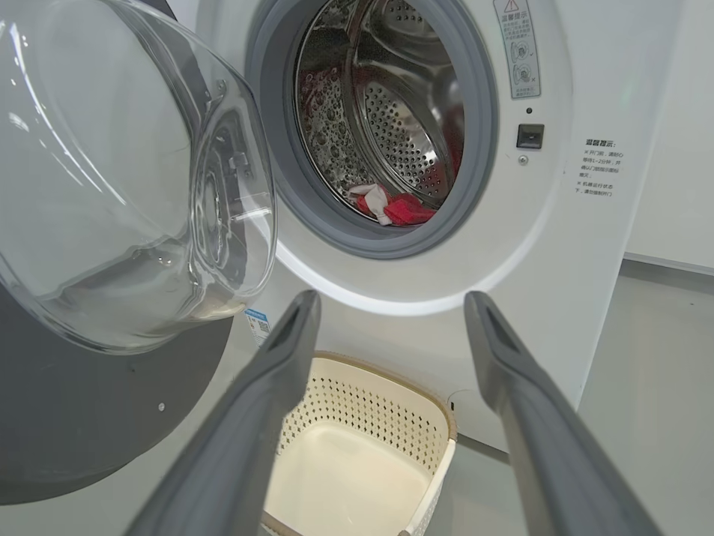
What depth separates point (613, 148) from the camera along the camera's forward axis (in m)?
0.28

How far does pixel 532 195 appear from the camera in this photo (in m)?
0.34

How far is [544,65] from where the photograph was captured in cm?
29.2

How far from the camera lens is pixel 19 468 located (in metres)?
0.19

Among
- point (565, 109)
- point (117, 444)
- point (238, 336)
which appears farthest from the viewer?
point (238, 336)

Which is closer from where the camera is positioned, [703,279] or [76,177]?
[76,177]

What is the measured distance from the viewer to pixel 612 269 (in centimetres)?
31.5

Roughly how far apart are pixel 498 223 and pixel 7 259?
36.8 cm

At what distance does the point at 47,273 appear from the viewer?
0.678 ft

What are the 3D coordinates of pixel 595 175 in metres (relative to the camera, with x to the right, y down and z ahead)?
(0.191, -0.075, 0.291)

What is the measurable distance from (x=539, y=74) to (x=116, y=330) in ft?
1.21

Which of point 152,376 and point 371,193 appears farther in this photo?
point 371,193

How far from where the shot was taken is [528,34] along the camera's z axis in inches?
11.37

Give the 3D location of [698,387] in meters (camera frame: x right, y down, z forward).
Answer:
(0.594, 0.207, 0.582)

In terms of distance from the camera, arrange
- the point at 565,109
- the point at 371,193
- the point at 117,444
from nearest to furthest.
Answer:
the point at 117,444
the point at 565,109
the point at 371,193

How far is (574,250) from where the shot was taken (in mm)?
326

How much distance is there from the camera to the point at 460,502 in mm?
475

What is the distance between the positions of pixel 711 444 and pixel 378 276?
0.57 meters

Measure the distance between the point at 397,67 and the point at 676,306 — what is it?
78.7 cm

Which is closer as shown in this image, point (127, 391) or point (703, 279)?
point (127, 391)

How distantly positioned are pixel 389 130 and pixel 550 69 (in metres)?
0.49

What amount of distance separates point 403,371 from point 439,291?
150 mm

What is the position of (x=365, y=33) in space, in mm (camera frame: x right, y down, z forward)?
(15, -426, 697)
